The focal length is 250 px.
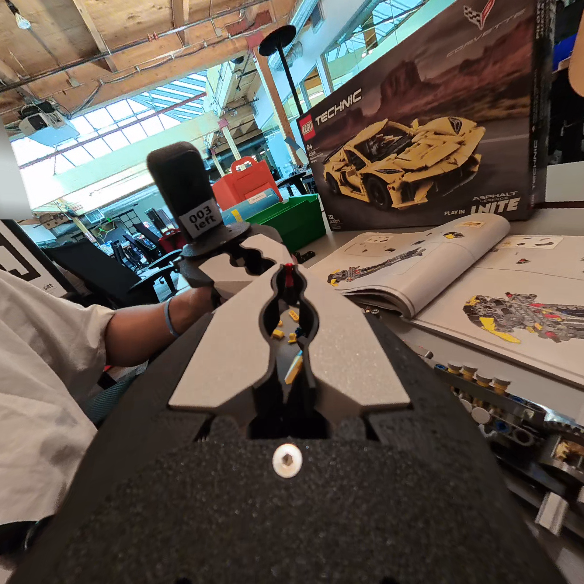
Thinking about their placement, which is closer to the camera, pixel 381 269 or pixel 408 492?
pixel 408 492

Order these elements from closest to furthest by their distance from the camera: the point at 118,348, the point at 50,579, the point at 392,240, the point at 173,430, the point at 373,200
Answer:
the point at 50,579 → the point at 173,430 → the point at 118,348 → the point at 392,240 → the point at 373,200

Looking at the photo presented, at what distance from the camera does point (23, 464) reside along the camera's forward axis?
0.198 metres

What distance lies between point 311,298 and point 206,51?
613.3 cm

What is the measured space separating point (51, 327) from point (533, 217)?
2.177 ft

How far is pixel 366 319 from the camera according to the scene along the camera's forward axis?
0.092m

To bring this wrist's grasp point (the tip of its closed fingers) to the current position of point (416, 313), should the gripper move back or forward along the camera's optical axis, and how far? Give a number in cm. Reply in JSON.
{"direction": "forward", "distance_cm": 10.4}

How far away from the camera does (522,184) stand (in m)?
0.311

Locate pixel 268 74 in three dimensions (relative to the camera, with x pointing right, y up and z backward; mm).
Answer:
(-460, 4189, -4723)

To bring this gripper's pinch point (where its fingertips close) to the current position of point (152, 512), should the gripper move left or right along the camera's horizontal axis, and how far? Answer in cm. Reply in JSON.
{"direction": "left", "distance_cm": 2.4}

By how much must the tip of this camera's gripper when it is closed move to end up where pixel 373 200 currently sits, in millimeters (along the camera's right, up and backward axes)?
(163, 168, -339)

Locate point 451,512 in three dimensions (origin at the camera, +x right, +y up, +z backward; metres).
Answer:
(0.028, -0.039, -0.043)

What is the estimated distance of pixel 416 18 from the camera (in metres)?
3.441

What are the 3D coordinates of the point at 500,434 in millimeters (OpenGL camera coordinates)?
(117, -80, -137)

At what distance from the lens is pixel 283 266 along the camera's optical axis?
12.9 centimetres

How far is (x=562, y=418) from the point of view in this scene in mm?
132

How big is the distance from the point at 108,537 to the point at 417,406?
0.222 feet

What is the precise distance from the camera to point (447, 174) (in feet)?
1.207

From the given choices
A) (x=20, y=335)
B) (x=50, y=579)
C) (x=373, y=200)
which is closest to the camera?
(x=50, y=579)

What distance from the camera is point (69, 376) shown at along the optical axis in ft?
1.139

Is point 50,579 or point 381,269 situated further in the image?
point 381,269

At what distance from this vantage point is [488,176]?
1.092ft

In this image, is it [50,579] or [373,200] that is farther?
[373,200]

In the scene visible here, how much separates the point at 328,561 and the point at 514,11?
0.443m

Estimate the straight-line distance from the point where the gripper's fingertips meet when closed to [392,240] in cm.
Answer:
35.3

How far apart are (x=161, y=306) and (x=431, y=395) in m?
0.394

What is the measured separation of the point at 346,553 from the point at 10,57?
572.6 cm
